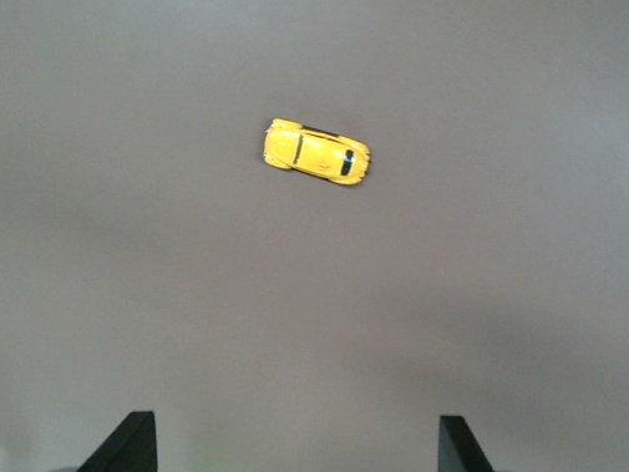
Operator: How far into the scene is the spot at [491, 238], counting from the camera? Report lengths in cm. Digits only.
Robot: 50.4
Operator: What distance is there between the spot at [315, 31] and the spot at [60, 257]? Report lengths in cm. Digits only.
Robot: 37.9
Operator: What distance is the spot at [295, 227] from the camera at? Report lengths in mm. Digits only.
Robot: 525
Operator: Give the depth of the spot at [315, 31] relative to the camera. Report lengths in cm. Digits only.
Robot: 48.0
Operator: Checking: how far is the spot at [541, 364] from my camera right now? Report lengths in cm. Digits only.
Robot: 52.7
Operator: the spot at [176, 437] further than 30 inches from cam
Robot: no
